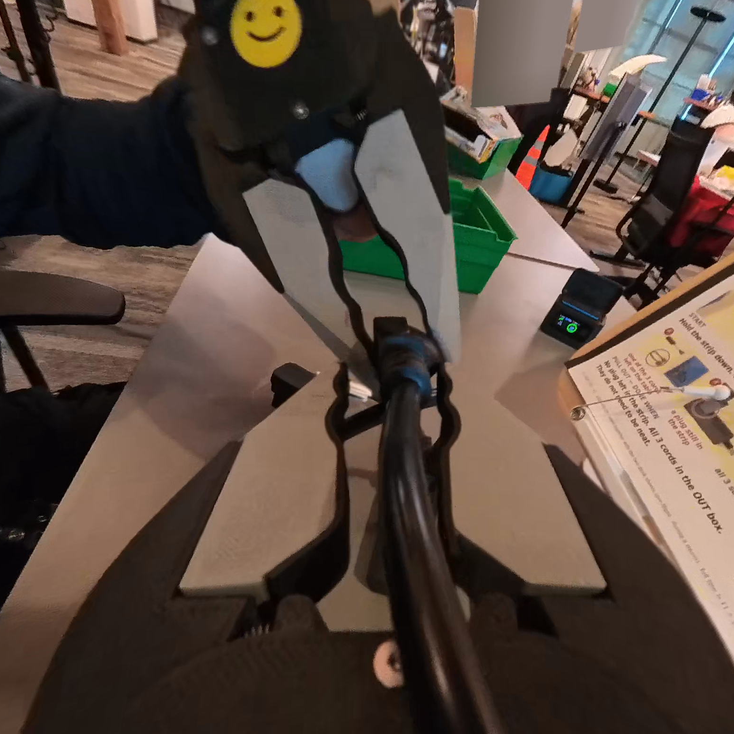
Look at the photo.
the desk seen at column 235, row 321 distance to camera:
44.1 cm
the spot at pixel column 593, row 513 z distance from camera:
7.0 cm
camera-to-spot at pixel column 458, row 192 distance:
70.2 cm
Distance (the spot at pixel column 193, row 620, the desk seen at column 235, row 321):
41.0 cm
